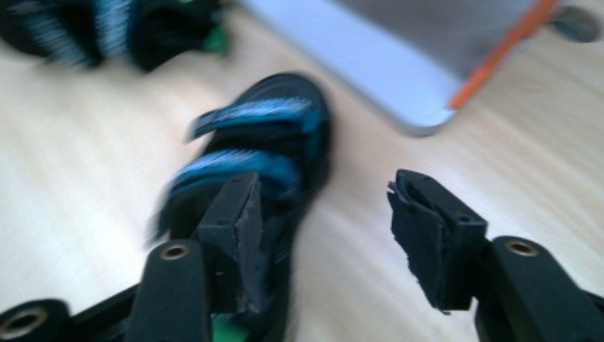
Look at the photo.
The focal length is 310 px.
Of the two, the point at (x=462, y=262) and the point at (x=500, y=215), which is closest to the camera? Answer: Pretty sure it's the point at (x=462, y=262).
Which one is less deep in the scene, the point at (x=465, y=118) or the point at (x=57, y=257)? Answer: The point at (x=57, y=257) is nearer.
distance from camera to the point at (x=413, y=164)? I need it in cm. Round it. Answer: The point at (x=413, y=164) sits about 22 centimeters away.
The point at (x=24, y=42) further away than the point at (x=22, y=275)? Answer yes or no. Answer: yes
